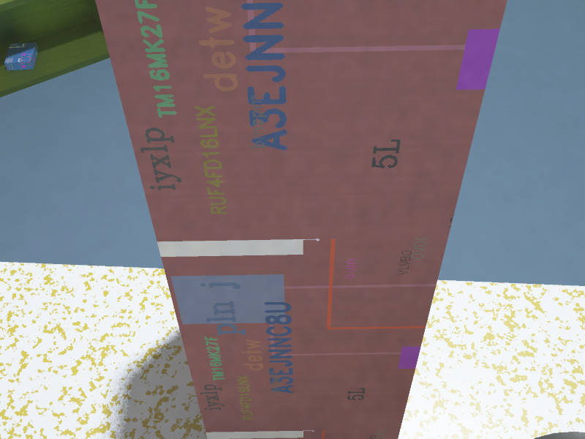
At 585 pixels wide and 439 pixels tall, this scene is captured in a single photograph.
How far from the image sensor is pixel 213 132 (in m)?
0.141

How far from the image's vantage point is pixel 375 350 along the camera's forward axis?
208 mm

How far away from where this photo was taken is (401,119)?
0.139m

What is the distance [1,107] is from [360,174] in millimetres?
1873

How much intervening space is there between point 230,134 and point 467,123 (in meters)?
0.047

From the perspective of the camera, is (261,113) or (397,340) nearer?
(261,113)

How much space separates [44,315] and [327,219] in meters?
0.190

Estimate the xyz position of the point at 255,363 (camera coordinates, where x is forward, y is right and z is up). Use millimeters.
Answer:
(213, -11, -43)

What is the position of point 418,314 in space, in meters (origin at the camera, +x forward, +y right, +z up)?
(0.194, 0.035, -0.026)

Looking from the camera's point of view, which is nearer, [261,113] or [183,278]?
[261,113]

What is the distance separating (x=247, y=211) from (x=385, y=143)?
0.036 metres

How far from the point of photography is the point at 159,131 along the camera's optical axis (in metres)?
0.141

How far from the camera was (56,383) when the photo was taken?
28.6 centimetres

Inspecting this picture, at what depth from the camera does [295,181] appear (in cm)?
15.2

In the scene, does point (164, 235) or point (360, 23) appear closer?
point (360, 23)

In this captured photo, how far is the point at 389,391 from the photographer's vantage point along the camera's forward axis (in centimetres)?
22.9

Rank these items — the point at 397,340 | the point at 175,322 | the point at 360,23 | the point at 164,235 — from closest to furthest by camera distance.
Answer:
1. the point at 360,23
2. the point at 164,235
3. the point at 397,340
4. the point at 175,322

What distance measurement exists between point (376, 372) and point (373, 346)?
0.053 feet

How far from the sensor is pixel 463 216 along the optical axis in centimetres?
157.8

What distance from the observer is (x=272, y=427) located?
0.249 metres

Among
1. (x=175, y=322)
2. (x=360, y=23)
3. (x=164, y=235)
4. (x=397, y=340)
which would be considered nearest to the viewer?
(x=360, y=23)

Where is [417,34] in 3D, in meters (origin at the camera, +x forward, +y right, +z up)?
(0.124, 0.022, 0.033)

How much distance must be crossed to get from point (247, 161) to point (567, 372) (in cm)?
19.8
